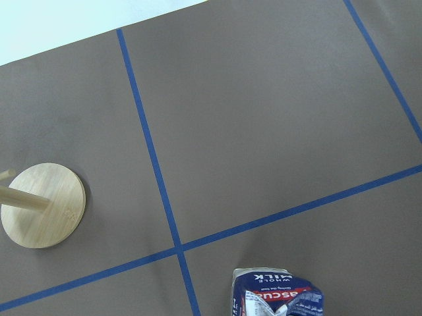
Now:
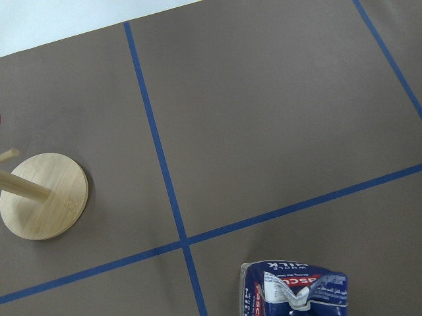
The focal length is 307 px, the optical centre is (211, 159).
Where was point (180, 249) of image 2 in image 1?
[175, 255]
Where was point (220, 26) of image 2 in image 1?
[212, 32]
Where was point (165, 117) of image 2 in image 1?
[159, 125]
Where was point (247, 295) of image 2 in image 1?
[235, 306]
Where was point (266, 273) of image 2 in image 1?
[247, 292]
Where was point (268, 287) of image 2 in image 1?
[248, 305]
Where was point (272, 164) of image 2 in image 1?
[264, 170]
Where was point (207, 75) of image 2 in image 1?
[199, 82]
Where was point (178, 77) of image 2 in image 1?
[171, 84]
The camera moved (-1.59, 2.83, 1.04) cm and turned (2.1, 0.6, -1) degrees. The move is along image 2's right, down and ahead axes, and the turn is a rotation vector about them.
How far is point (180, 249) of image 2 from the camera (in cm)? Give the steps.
In image 1: (175, 255)
Lens distortion: small
Without the rotation = (175, 255) rotated by (-2.1, -0.6, 1) degrees = (169, 267)
Disparity in y = 267 − 249 = 18 px
Pixels from centre = 267 − 159 = 108 px
Depth = (focal length × move down − pixels from centre × move ahead) ÷ disparity = (307 × 2.83 − 108 × 1.04) ÷ 18 = (868.81 − 112.32) ÷ 18 = 756.49 ÷ 18 = 42.0 cm
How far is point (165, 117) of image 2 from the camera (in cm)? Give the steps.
In image 1: (159, 125)
Lens distortion: small
Without the rotation = (159, 125) rotated by (-2.1, -0.6, 1) degrees = (156, 135)
Disparity in y = 135 − 117 = 18 px
Pixels from centre = 135 − 159 = -24 px
Depth = (focal length × move down − pixels from centre × move ahead) ÷ disparity = (307 × 2.83 − (-24) × 1.04) ÷ 18 = (868.81 − (-24.96)) ÷ 18 = 893.77 ÷ 18 = 49.7 cm
